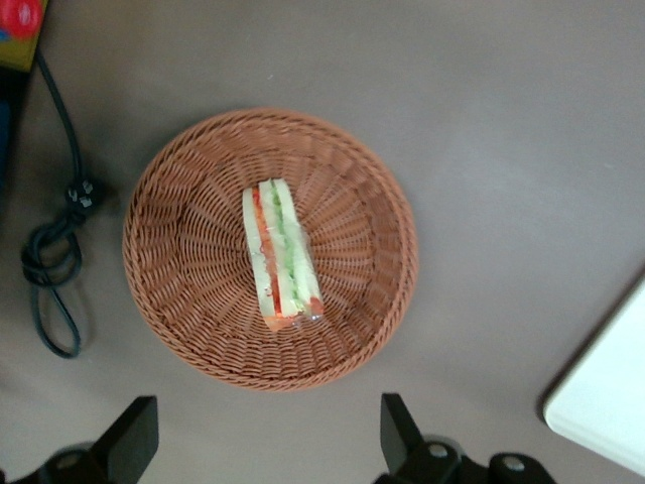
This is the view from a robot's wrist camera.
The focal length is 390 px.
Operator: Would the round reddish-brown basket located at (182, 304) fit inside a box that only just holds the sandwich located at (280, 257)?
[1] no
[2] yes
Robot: [1] no
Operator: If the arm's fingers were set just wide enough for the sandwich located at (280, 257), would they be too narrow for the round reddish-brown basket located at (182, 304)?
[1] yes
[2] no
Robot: [1] yes
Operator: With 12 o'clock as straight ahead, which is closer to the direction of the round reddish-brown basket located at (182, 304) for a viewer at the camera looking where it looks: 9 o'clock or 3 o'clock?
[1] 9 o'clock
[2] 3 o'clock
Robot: [1] 9 o'clock
